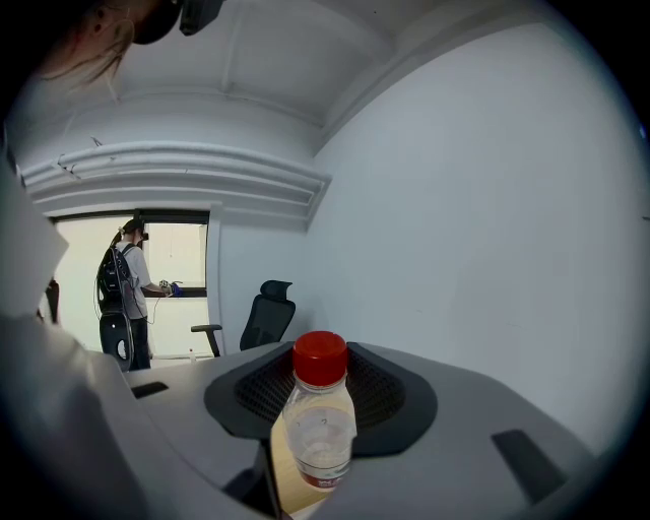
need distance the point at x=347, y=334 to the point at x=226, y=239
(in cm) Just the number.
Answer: 135.7
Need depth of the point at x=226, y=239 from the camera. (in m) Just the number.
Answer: 1.309
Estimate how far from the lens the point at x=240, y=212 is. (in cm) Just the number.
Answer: 136.4
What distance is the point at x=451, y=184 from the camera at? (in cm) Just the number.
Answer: 50.5
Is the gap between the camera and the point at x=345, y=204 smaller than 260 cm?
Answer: Yes.
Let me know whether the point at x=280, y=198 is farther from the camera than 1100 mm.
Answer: Yes.
